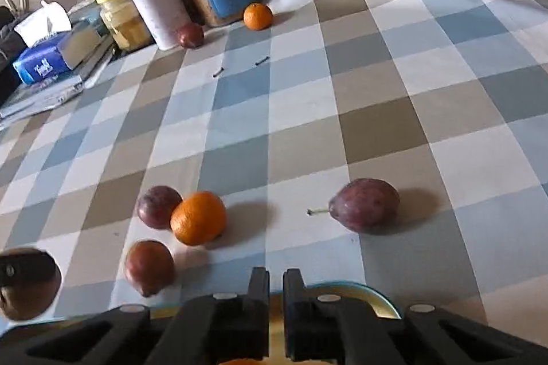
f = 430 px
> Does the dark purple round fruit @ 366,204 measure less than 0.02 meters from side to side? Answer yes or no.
no
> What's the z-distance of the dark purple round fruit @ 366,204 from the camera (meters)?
0.248 meters from the camera.
